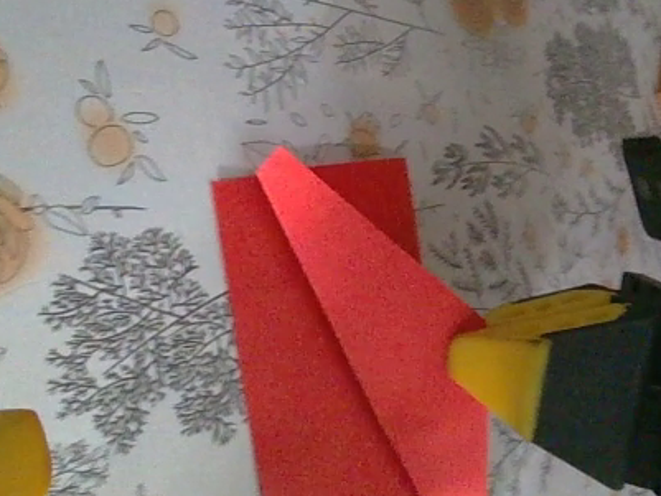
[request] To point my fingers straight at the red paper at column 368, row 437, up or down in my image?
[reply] down
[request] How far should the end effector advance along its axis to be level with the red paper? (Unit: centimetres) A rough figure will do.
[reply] 10
